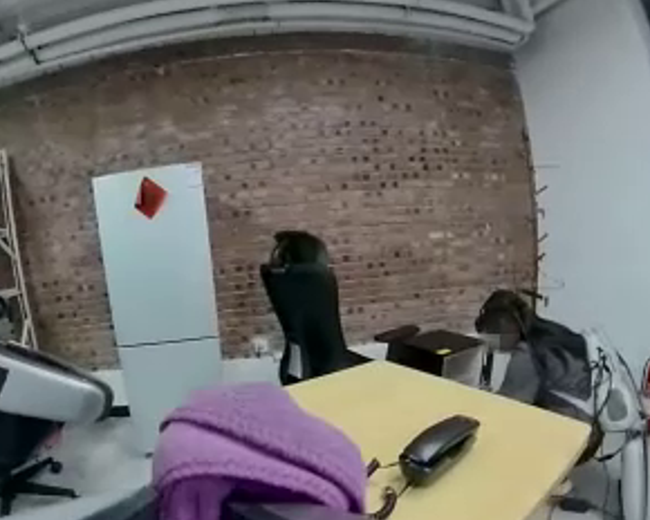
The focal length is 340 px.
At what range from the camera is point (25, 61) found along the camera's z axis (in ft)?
4.608

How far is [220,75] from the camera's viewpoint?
2019mm

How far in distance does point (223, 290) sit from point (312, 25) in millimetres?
1794

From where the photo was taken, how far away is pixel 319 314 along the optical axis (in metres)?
1.351

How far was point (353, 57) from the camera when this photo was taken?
227.9cm

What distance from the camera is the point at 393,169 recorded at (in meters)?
2.369

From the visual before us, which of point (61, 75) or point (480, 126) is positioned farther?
point (480, 126)

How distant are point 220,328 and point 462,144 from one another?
6.903 ft

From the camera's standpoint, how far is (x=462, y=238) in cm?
255.1

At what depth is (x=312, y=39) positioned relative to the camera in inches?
86.51

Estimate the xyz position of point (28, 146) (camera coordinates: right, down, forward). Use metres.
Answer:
(-1.784, -0.850, 1.621)

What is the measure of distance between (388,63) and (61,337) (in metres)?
2.877

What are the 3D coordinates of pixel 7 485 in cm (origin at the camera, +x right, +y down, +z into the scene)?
(-125.8, 92.7, 78.1)

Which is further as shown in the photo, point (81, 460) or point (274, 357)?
point (274, 357)

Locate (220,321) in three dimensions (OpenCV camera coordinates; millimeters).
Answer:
(-640, 381, 2056)

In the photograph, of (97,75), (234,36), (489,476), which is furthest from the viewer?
(234,36)

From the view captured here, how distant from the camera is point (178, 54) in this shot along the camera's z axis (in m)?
1.934

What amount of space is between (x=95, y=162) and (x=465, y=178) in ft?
8.067

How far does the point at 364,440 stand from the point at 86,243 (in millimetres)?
1982

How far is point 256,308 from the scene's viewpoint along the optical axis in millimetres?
2126

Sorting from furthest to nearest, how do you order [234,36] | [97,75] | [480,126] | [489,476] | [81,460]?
1. [480,126]
2. [234,36]
3. [97,75]
4. [81,460]
5. [489,476]

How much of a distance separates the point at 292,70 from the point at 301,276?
1515 millimetres

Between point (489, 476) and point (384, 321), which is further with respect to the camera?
point (384, 321)
